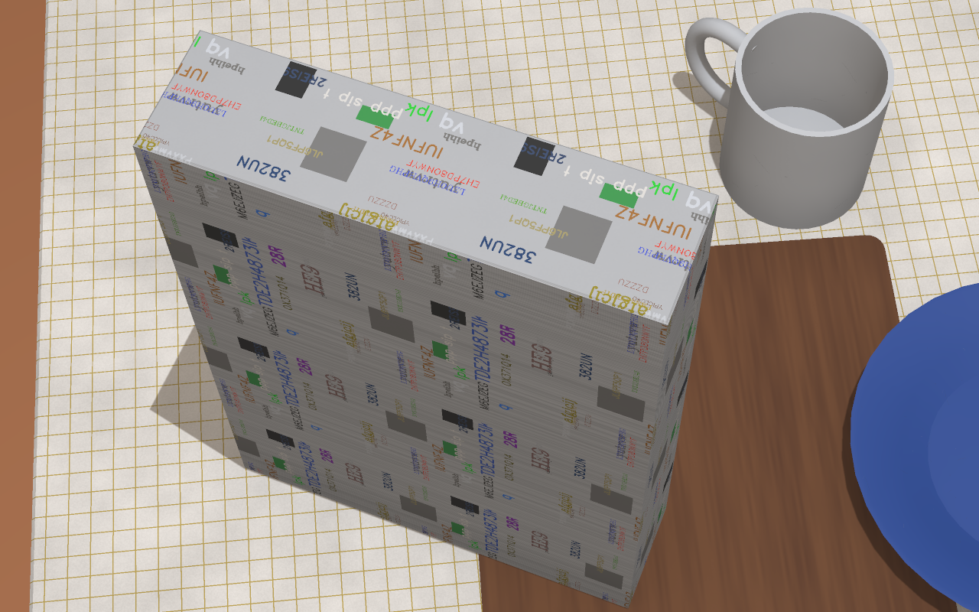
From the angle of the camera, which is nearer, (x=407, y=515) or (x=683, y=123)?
(x=407, y=515)

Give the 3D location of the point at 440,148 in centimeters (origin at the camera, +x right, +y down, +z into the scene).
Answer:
(-1.7, -5.4, 62.7)

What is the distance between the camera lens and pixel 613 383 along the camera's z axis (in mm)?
645

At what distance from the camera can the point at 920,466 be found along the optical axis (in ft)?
2.833

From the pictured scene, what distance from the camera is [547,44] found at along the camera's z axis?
0.994 m

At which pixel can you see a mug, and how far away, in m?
(802, 92), 0.954 m

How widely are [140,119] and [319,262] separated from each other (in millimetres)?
357

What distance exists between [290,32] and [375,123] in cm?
38.6

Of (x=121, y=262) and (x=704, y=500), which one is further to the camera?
(x=121, y=262)

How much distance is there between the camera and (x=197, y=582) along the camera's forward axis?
2.794 feet

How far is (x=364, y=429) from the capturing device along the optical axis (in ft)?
2.540

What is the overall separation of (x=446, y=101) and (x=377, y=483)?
24.5 cm

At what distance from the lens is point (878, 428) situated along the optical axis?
863 millimetres

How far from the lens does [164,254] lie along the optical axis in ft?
3.072

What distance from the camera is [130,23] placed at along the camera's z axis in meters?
1.007

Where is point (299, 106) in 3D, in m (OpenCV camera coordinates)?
(-0.066, -0.069, 0.636)

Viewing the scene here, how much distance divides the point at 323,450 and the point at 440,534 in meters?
0.075

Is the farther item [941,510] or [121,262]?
[121,262]
